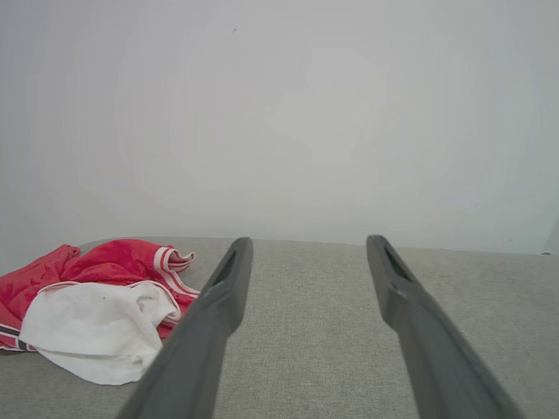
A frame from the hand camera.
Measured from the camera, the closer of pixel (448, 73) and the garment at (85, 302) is the garment at (85, 302).
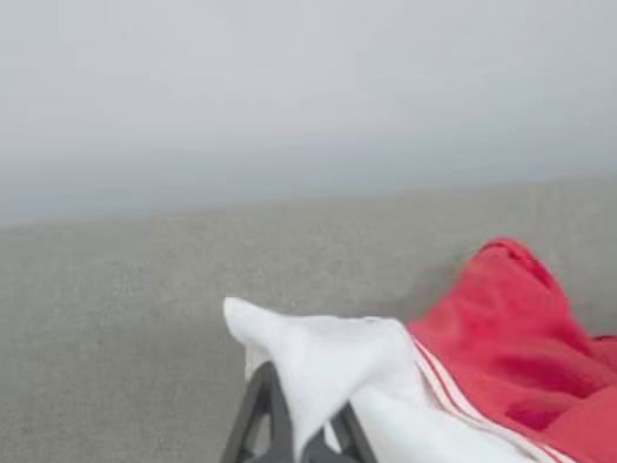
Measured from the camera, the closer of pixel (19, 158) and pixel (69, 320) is pixel (69, 320).
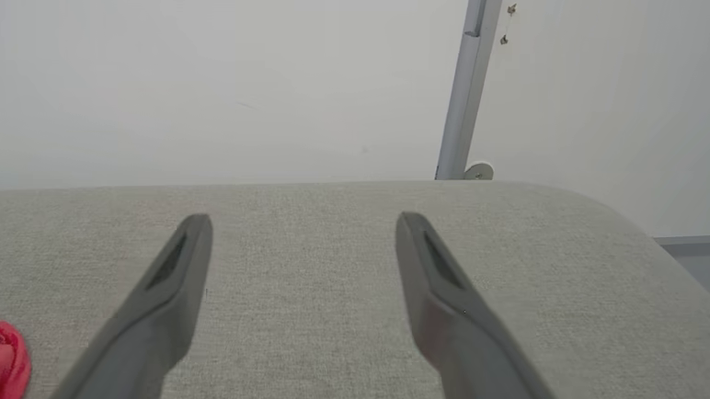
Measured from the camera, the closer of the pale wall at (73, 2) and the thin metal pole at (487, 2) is the pale wall.
